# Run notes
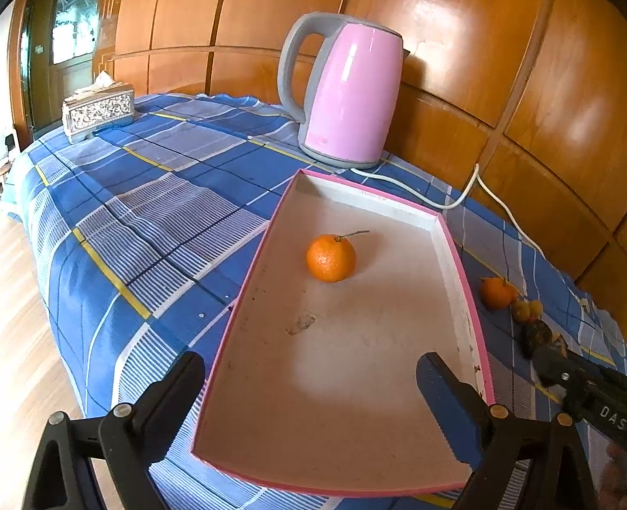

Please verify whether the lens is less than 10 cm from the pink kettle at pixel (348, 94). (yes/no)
no
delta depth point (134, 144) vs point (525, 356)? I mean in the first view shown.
14.5 cm
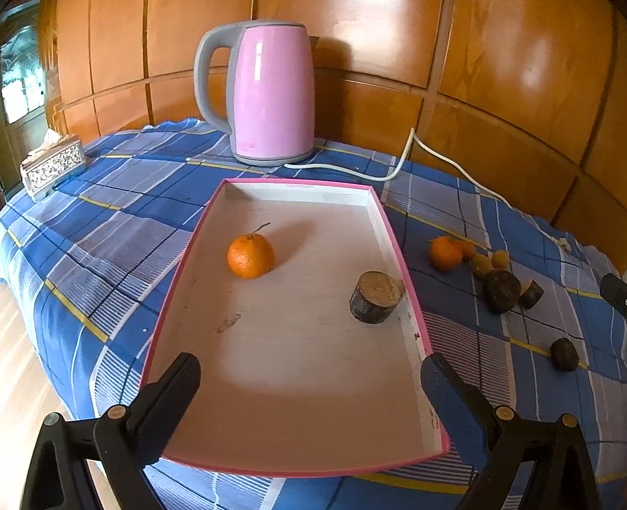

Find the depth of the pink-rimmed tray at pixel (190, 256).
21.7 cm
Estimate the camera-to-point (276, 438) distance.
13.5 cm
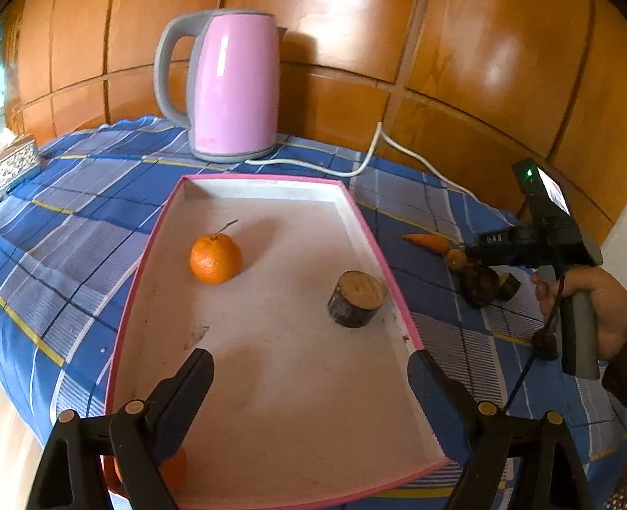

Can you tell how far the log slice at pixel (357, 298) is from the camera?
17.8 cm
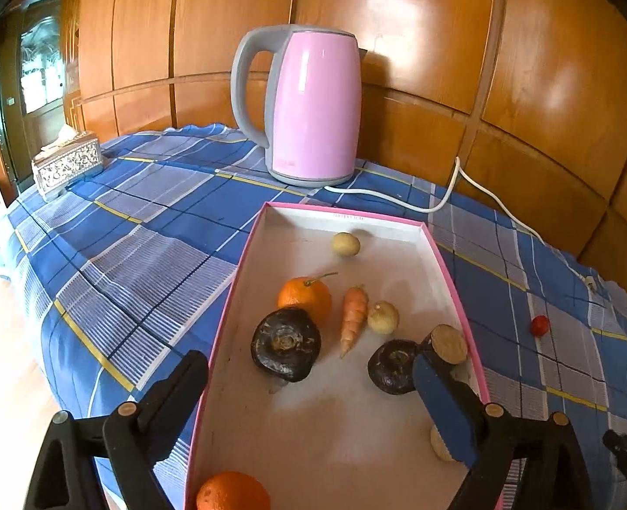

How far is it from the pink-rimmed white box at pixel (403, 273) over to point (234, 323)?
17.1 cm
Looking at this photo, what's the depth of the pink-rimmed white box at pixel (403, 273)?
26.3 cm
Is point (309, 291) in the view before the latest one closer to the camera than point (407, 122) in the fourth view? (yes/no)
yes
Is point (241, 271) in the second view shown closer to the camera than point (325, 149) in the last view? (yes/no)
yes
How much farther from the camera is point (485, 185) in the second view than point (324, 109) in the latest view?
15.1 cm
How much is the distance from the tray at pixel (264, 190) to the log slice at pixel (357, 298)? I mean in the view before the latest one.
17.9 cm
